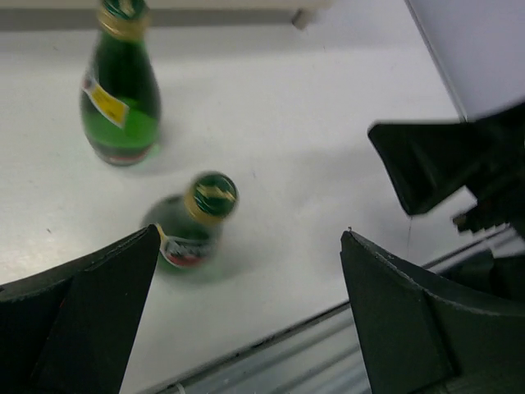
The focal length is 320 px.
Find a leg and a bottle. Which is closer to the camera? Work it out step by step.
Leg: at (303, 16), depth ≈ 48.6 cm
Bottle: at (119, 94), depth ≈ 23.3 cm
Comparison: 23.3 < 48.6
Closer to the camera: bottle
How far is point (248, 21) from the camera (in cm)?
47.0
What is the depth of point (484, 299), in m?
0.074
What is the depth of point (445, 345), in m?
0.066
